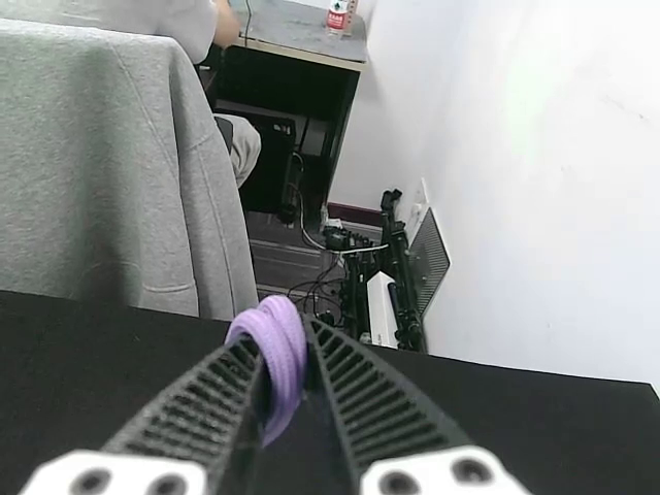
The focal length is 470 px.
Q1. How far does the camera sit from the spot at 612,480? A rough figure will do.
A1. About 0.45 m.

Q2. How far does the camera sit from the purple strap at 274,355? A rough figure will do.
A2. About 0.12 m.

Q3. How far does the camera sit from the spot at 37,99? A rough figure will do.
A3. About 0.51 m.

Q4. How far does the camera sit from the spot at 431,80? A rough figure will do.
A4. About 1.65 m.

Q5. How far does the camera sit from the spot at 264,94? A rough figure will do.
A5. About 1.74 m.

